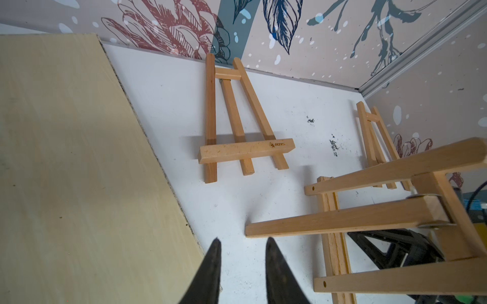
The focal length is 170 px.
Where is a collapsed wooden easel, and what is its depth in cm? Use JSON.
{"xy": [242, 151], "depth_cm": 29.5}
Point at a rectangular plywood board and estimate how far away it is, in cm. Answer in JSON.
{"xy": [99, 242], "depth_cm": 19.9}
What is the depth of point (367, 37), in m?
0.513
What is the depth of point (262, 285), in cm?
26.5
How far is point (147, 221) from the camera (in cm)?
22.5
